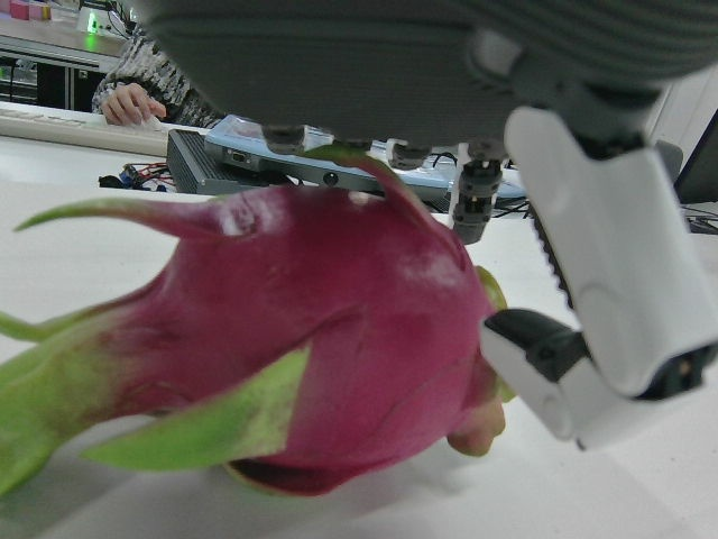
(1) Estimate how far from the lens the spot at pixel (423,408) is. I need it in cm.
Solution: Estimated at 16 cm.
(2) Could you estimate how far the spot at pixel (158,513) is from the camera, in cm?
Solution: About 16 cm from the camera.
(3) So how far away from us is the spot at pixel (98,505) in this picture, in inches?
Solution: 6 in.
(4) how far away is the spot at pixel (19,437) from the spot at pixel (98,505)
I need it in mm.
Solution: It's about 38 mm.
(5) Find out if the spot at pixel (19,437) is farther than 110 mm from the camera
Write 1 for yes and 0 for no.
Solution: 1
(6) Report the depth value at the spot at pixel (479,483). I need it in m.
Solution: It's about 0.21 m away.
